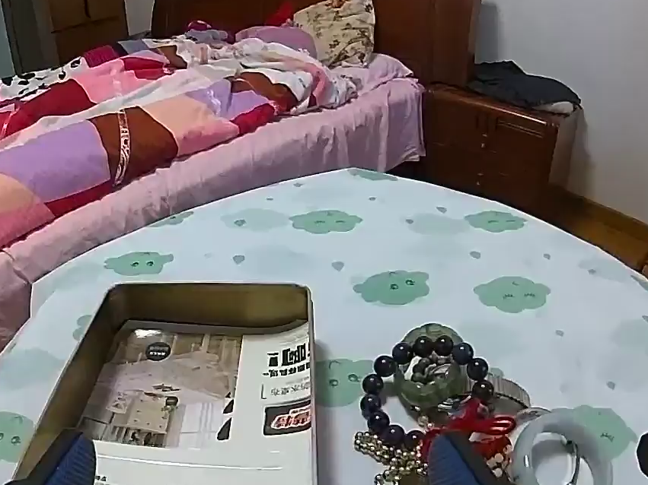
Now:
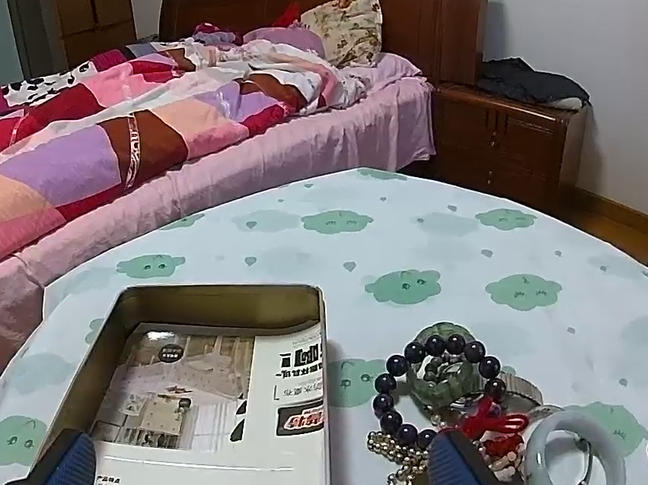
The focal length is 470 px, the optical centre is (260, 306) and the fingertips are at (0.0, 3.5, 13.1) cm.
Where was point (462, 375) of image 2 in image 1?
[450, 376]
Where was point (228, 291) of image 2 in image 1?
[216, 289]
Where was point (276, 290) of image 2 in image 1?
[264, 289]
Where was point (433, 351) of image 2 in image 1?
[421, 352]
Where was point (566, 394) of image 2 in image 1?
[554, 396]
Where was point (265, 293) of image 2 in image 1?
[253, 291]
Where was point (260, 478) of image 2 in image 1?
[247, 477]
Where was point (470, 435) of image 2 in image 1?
[463, 436]
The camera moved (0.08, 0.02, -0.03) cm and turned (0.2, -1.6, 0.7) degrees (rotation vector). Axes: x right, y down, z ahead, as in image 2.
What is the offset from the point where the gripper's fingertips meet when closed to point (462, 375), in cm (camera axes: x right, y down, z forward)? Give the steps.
In image 1: (450, 376)
Lens distortion: too large to triangulate
Estimated depth ≈ 26.3 cm
Right of the camera ≈ 12.2 cm
Down from the camera ≈ 4.2 cm
Offset = (right, down, depth) - fingertips = (12.2, 4.2, 26.3) - (0.0, 3.5, 13.1) = (12.2, 0.7, 13.2) cm
Between the fingers? no
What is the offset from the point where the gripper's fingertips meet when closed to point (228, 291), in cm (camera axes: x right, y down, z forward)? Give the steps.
In image 1: (216, 289)
Lens distortion: small
With the camera's turn undone = (216, 289) rotated by (-0.2, 1.6, -0.7) degrees = (229, 291)
Parallax in x = 229 - 228 = 1 px, too small to triangulate
Estimated depth ≈ 33.5 cm
Right of the camera = (x - centre x) × depth / focal length = (228 - 260) × 33.5 / 470 = -2.3 cm
Down from the camera = (y - centre y) × depth / focal length = (291 - 306) × 33.5 / 470 = -1.1 cm
Offset = (right, down, depth) - fingertips = (-2.3, -1.1, 33.5) - (0.0, 3.5, 13.1) = (-2.3, -4.6, 20.4) cm
Between the fingers? no
